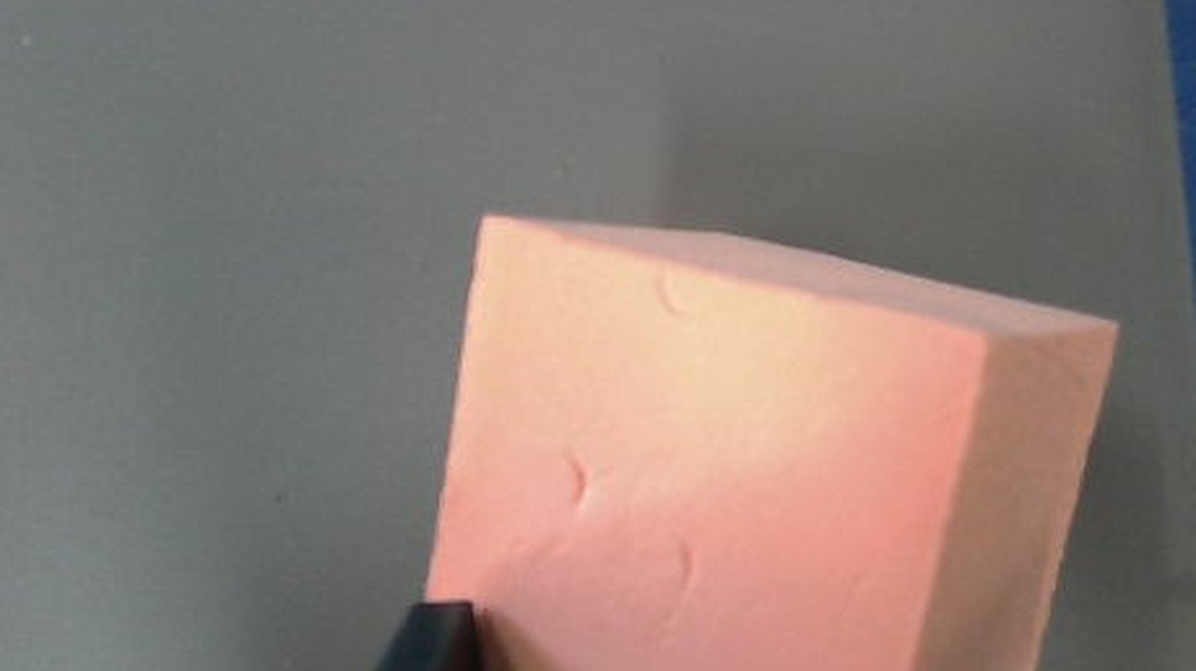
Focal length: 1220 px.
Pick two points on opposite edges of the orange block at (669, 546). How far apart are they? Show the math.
True size ≈ 8.0 cm
Edges: (442, 494), (1042, 632)
Size in the image = √((1042 - 442)² + (632 - 494)²) = 616 px
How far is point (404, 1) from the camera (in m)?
0.19
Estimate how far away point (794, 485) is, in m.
0.13
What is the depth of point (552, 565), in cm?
13.7
